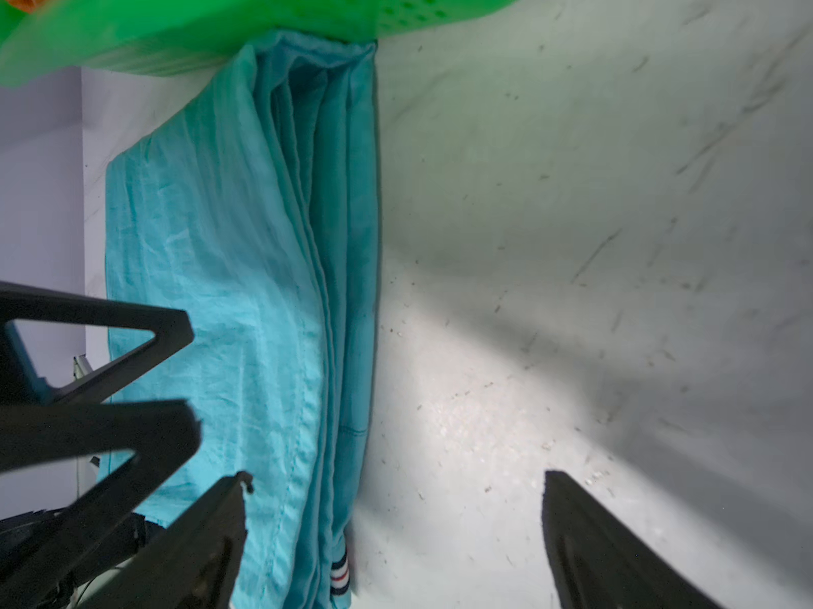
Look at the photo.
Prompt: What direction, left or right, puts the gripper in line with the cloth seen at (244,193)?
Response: left

